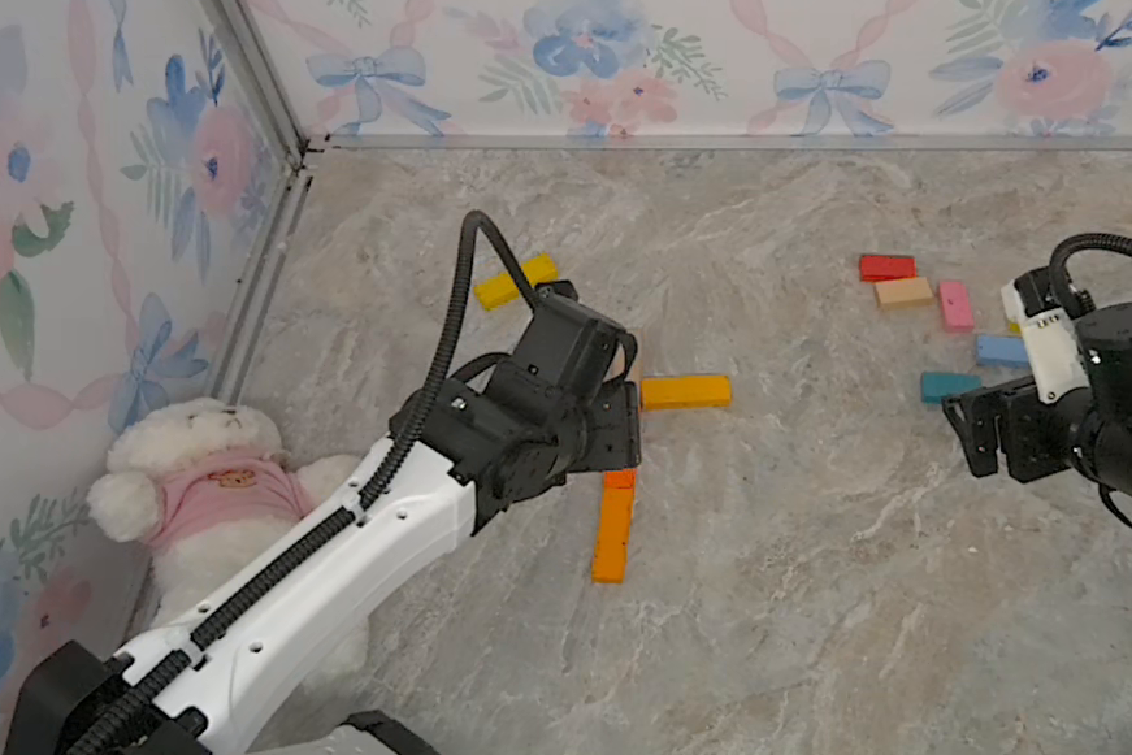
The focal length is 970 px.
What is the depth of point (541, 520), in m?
0.915
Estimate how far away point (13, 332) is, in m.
0.758
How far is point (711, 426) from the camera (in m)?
0.984
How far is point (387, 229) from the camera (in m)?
1.144
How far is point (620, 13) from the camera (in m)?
1.119
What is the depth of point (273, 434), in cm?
95.1
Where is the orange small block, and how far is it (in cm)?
(612, 546), 89.6 cm
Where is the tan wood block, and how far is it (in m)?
(894, 293), 1.071 m
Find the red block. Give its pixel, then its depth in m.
(874, 267), 1.109 m
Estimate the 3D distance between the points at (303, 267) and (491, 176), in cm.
24.1
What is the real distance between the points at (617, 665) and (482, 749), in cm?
12.6
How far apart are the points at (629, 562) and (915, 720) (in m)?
0.278
